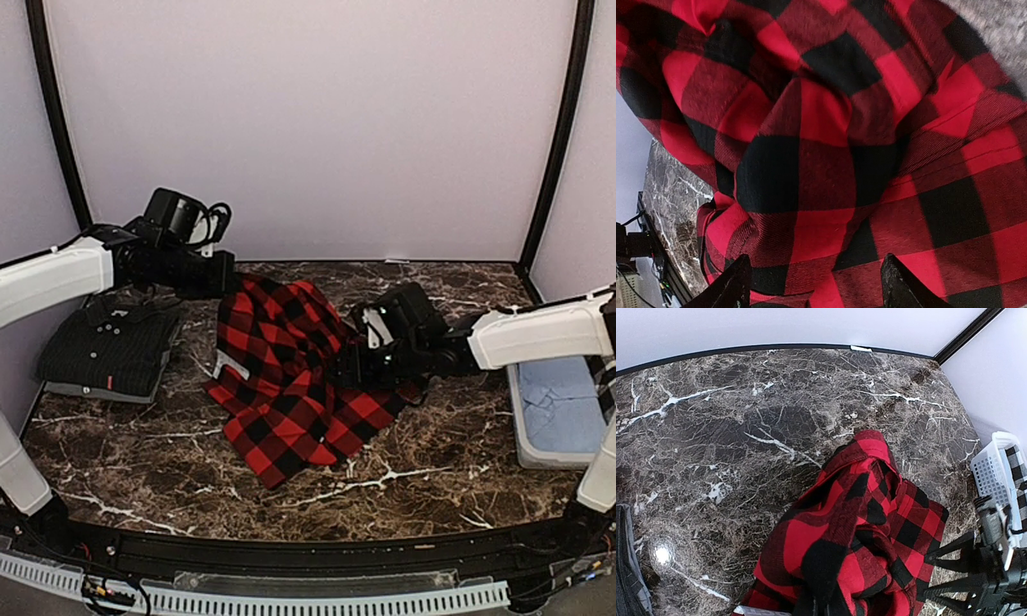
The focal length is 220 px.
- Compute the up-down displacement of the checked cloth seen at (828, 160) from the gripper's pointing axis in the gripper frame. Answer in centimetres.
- 3.1 cm up.
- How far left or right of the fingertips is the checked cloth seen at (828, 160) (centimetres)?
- 0.6 cm to the right.
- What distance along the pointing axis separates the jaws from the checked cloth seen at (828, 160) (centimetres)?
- 4.7 cm.
